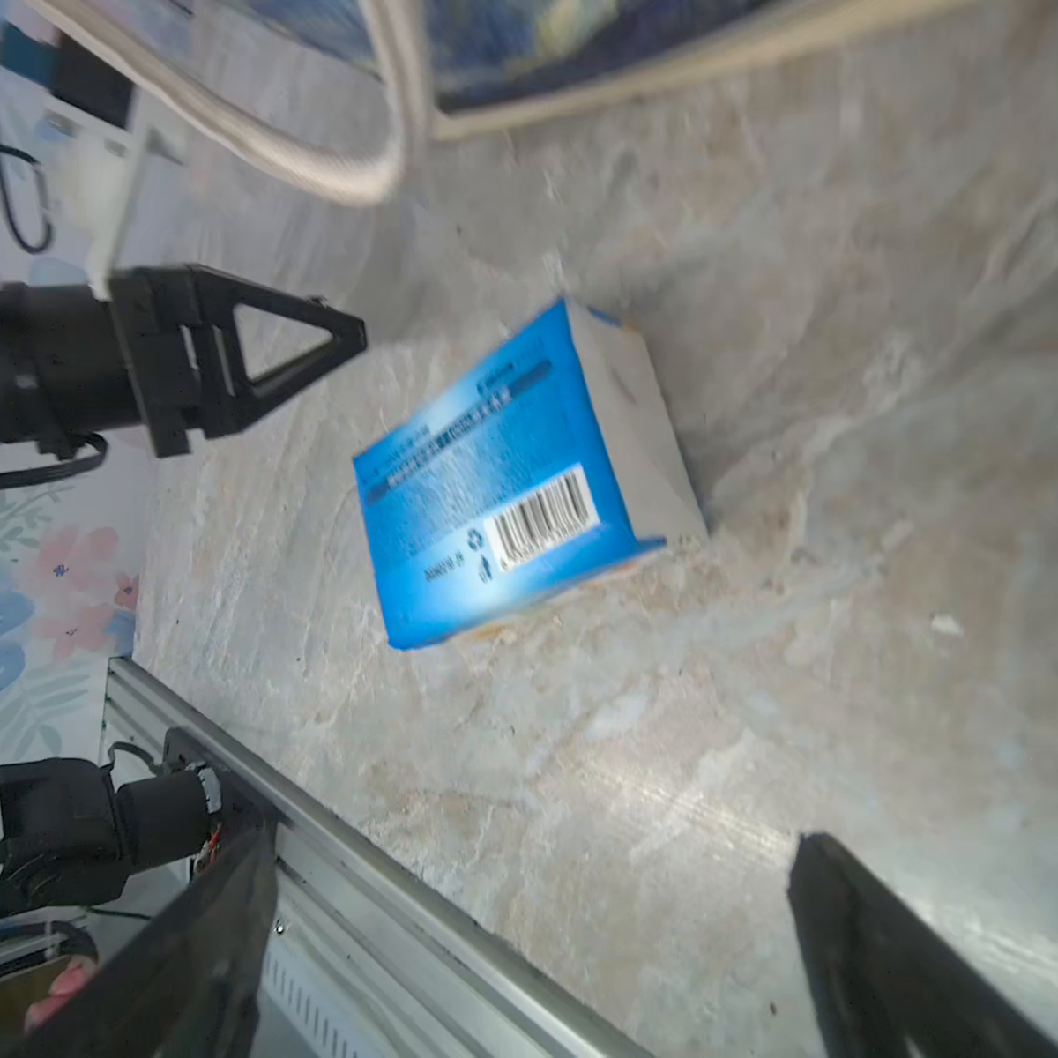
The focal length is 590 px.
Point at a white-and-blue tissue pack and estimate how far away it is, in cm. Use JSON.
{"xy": [527, 487], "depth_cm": 23.0}
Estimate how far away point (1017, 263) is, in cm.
19.6
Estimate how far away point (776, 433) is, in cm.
24.0
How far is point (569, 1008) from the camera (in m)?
0.275
